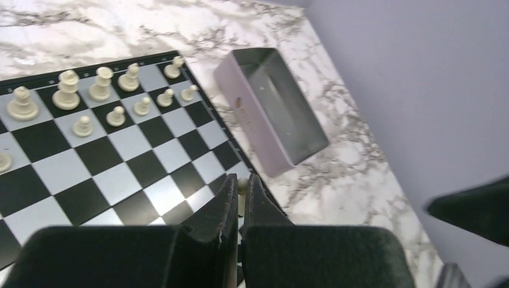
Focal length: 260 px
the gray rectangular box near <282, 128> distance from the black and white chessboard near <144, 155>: 237 millimeters
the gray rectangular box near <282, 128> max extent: 203 millimeters
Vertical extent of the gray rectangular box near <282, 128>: 51 millimeters
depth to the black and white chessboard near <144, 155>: 272 millimeters
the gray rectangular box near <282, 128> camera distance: 442 millimeters
